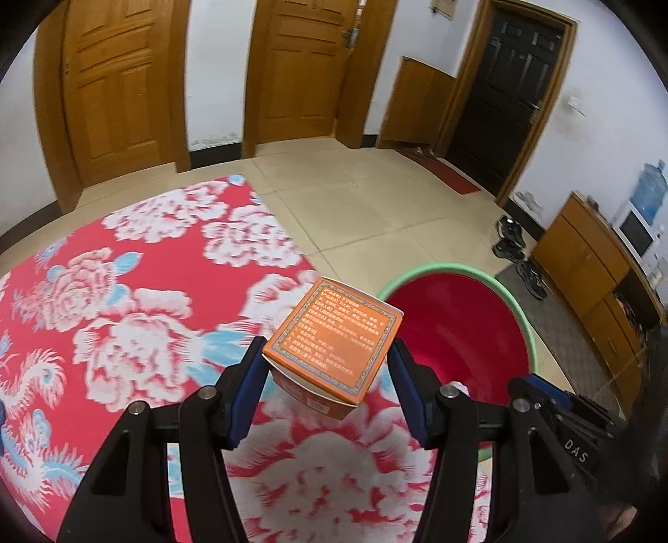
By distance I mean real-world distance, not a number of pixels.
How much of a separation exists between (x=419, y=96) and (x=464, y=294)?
2.168 metres

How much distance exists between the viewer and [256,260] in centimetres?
24.3

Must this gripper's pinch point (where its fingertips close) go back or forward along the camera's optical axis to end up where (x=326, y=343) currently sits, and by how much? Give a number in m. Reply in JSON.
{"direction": "back", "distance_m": 0.030}

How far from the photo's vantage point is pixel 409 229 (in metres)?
1.290

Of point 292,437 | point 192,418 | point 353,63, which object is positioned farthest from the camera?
point 353,63

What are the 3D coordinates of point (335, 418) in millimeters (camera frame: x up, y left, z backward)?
(-71, -2, -115)

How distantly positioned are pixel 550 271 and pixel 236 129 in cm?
217.9

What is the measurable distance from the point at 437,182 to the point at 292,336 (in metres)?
2.062

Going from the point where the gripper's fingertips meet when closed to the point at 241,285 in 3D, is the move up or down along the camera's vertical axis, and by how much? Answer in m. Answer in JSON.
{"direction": "up", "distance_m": 0.027}

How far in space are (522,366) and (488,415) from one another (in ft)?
0.946

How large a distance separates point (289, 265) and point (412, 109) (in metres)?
2.257

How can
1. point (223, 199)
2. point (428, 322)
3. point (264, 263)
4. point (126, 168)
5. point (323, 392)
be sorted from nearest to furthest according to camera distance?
1. point (323, 392)
2. point (264, 263)
3. point (223, 199)
4. point (428, 322)
5. point (126, 168)

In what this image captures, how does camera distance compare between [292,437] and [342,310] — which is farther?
[292,437]

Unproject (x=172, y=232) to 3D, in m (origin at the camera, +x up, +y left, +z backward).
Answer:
(0.050, 0.180, -0.249)

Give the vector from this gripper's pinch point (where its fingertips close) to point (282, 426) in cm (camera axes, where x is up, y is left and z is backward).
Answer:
(-6.6, 3.3, -1.9)

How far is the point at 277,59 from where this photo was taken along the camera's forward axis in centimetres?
123.9

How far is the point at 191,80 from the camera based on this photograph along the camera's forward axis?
935 mm

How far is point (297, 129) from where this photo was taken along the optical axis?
5.910 feet

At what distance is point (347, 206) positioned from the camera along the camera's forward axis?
1.327 metres

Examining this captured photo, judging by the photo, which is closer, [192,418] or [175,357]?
[192,418]

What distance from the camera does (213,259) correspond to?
234mm

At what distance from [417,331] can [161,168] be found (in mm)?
1764

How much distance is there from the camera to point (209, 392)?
7.3 centimetres

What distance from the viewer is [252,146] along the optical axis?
4.887 ft

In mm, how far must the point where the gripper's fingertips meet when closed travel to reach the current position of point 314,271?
122

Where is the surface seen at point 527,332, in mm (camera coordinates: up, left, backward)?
(-73, -260, -261)

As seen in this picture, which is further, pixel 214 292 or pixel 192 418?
pixel 214 292
